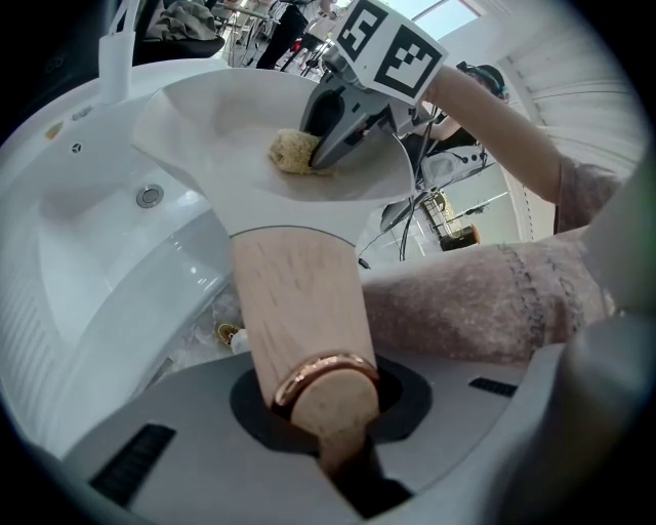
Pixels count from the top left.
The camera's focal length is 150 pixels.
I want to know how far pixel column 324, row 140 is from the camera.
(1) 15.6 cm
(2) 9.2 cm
(1) 15.6 cm

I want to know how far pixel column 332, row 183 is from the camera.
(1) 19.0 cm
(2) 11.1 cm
(1) 19.0 cm

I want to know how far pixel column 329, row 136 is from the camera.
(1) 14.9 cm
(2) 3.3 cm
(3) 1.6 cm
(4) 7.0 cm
(1) 14.9 cm

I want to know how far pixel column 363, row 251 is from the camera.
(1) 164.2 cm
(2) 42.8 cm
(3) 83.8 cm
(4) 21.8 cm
(1) 164.2 cm

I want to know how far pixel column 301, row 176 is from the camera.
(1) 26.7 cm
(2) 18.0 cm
(2) 18.0 cm

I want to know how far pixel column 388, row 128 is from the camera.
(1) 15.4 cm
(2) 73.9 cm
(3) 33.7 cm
(1) 15.4 cm

